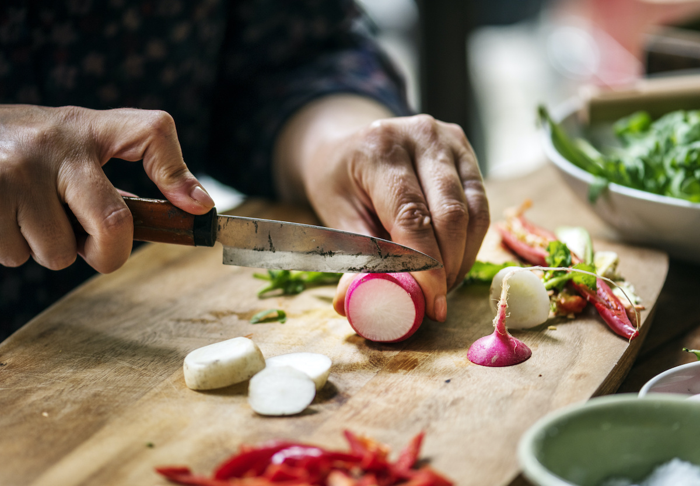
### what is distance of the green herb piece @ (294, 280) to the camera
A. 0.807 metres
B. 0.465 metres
B.

